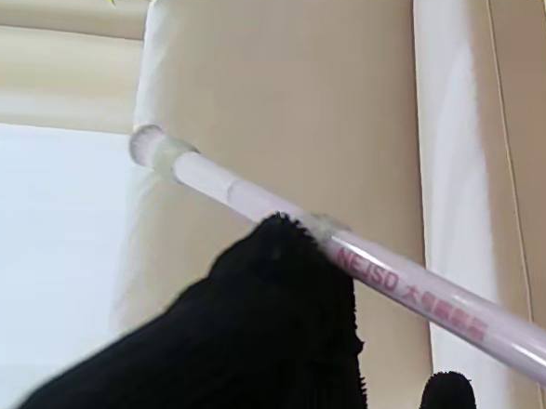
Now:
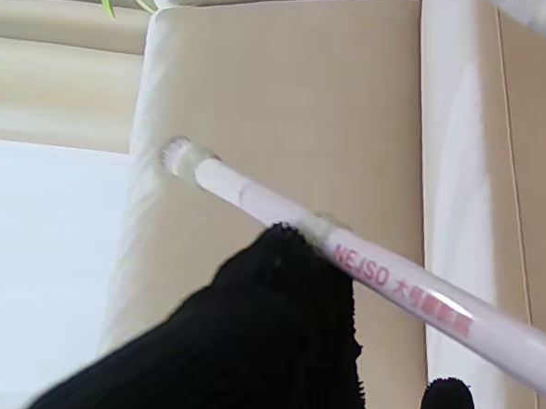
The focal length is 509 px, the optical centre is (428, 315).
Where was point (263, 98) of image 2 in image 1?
[261, 81]
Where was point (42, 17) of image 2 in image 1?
[40, 5]
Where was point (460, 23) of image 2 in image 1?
[452, 6]
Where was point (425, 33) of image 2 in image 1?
[418, 17]
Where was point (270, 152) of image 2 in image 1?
[269, 133]
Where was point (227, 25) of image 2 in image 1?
[224, 11]
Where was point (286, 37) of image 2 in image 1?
[281, 22]
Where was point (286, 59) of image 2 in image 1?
[282, 42]
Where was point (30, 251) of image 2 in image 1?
[35, 231]
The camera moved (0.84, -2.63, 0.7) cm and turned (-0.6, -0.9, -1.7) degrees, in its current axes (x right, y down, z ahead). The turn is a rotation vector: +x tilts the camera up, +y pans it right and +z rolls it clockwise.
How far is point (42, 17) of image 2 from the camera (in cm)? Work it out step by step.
Same point in image 1: (40, 5)
Lens distortion: too large to triangulate
Depth by eye ≈ 40.2 cm
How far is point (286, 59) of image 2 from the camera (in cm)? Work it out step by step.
Same point in image 1: (282, 42)
Lens distortion: small
Without the rotation = (282, 42) rotated by (0.6, 0.9, 1.7) degrees = (298, 32)
Shift in y = 32 - 59 = -27 px
Pixels from centre = 32 - 315 = -283 px
Depth = (focal length * move down - pixels from centre * move ahead) / shift = (509 * (-2.63) - (-283) * 0.7) / (-27) = (-1338.67 - (-198.1)) / (-27) = -1140.57 / (-27) = 42.2 cm
